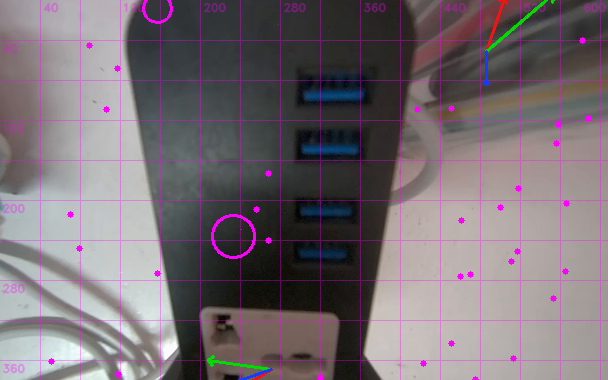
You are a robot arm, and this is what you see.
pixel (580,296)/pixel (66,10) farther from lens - pixel (580,296)
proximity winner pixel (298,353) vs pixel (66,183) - pixel (298,353)
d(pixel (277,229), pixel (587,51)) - 3.1 inches
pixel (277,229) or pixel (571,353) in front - pixel (277,229)
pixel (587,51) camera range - 2.9 inches
